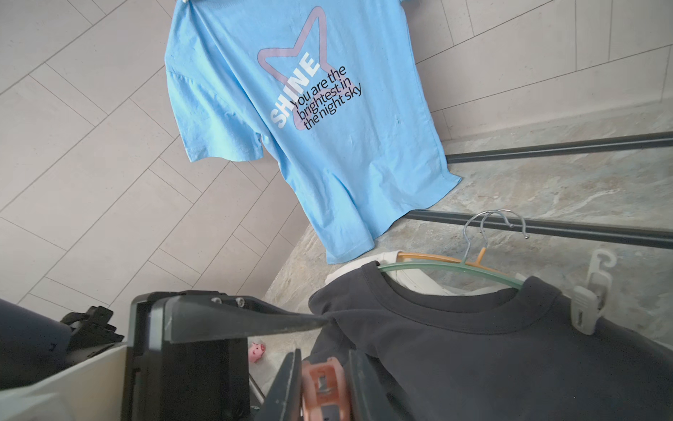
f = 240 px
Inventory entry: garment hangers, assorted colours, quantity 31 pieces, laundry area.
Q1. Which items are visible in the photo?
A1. The photo shows a printed T-shirt, a dark garment, hangers, a pale clip, dark rails, tiled surfaces and parts of robotic equipment.

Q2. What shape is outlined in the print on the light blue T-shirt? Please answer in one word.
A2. Star

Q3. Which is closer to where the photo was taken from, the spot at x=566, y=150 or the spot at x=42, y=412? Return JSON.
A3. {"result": "spot at x=42, y=412"}

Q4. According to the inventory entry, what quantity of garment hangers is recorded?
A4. The recorded quantity of garment hangers is 31 pieces.

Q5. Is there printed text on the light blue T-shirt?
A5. Yes, the light blue T-shirt bears printed text.

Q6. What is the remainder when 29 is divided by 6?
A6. The remainder is five.

